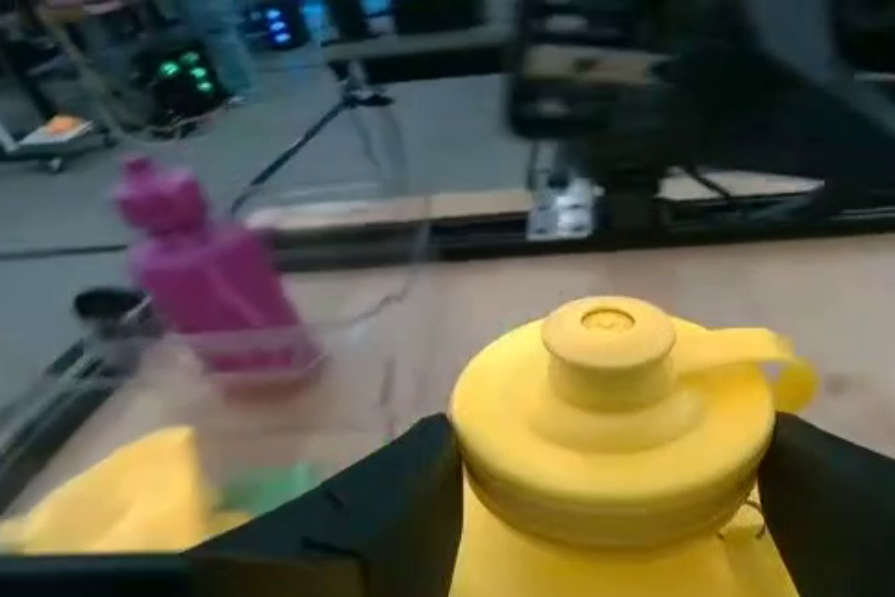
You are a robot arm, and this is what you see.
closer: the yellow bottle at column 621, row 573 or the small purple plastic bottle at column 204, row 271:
yellow bottle
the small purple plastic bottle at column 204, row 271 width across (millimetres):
81
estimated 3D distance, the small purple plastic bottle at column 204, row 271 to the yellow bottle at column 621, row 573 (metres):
0.348
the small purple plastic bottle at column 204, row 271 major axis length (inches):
6.4
